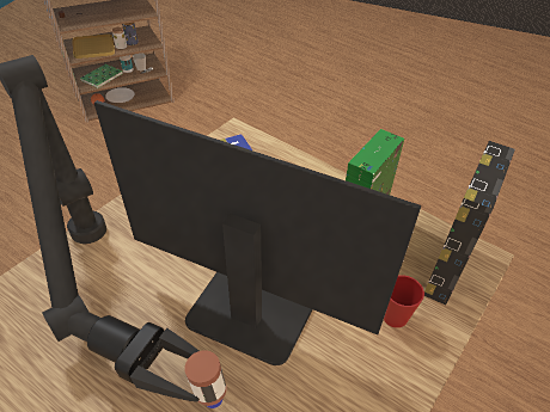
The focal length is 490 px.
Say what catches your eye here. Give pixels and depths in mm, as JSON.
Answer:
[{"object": "monitor", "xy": [266, 233], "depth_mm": 780}, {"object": "bottle", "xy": [206, 377], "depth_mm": 703}, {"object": "box", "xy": [470, 221], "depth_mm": 833}, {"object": "cup", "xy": [405, 296], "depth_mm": 961}]

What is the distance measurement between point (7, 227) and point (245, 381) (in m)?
1.893

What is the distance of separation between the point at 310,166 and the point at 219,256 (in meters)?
0.504

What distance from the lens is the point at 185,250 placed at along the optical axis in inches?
36.15

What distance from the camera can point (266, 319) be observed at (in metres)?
0.956

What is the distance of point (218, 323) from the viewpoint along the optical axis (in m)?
0.949

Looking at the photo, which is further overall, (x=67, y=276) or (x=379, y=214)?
(x=67, y=276)

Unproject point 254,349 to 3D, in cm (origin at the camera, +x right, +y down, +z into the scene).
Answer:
(-3.9, 26.9, 90.9)

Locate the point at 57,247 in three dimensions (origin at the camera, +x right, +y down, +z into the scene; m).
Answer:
(-0.370, 0.072, 0.857)

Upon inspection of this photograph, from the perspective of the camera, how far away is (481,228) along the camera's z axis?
830 mm

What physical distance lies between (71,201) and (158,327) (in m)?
0.367

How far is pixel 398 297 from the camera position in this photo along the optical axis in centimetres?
97.2

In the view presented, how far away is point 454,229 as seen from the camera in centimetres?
86.2

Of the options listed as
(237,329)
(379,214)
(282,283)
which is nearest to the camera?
(379,214)

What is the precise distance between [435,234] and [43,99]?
0.867 metres

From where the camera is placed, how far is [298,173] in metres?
0.665

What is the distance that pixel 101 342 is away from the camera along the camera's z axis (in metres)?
0.795

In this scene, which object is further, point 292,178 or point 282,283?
point 282,283
